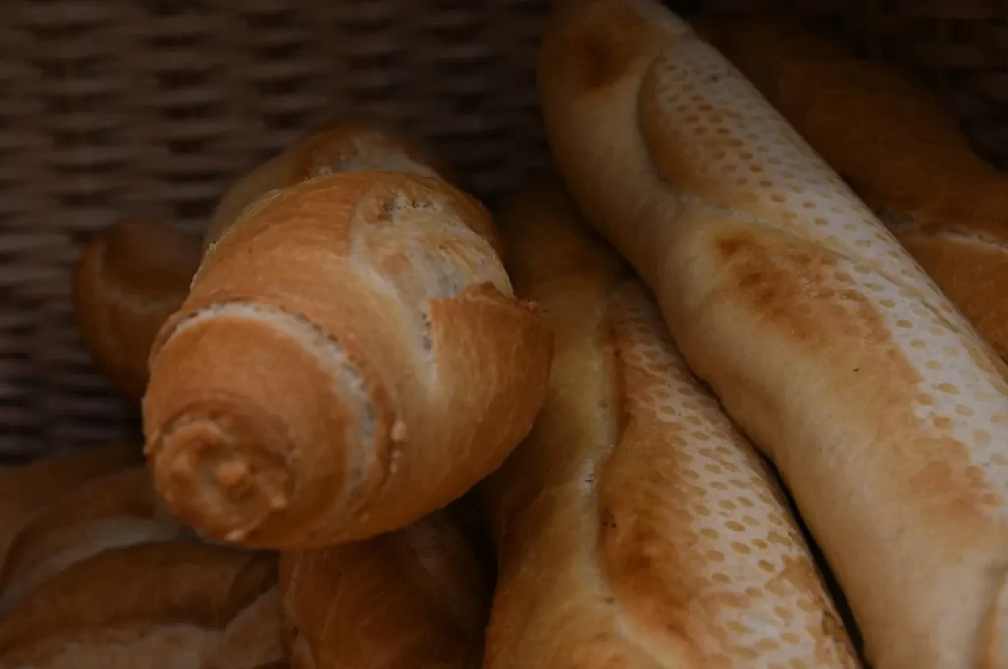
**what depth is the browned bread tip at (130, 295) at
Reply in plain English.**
I'd estimate 508 millimeters.

